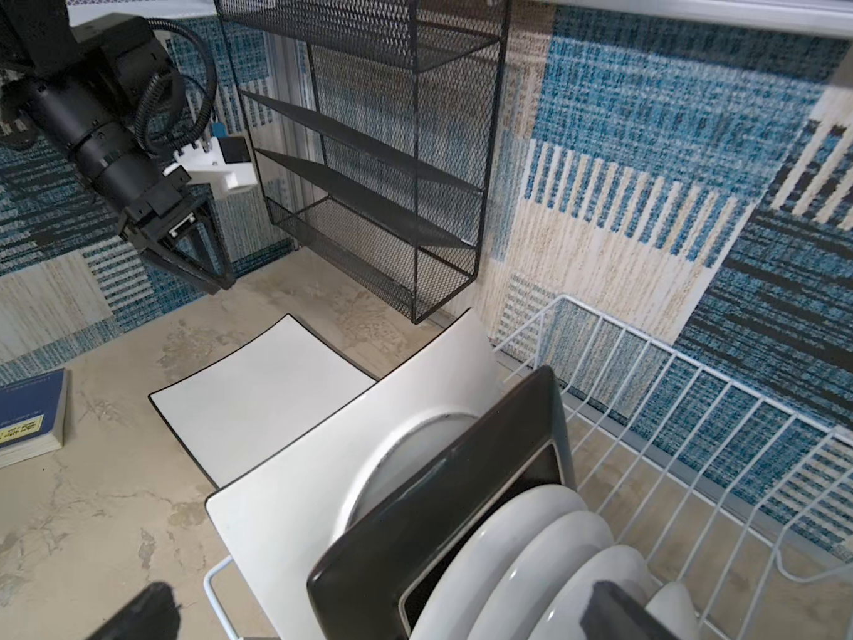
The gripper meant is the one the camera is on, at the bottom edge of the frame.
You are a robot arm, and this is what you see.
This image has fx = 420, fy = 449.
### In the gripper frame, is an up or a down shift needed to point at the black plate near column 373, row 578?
down

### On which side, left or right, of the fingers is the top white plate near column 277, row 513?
left

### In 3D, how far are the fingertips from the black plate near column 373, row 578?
0.116 m

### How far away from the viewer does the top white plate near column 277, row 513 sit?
0.220 m

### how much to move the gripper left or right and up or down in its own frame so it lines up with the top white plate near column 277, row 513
left: 0.052 m and down: 0.073 m

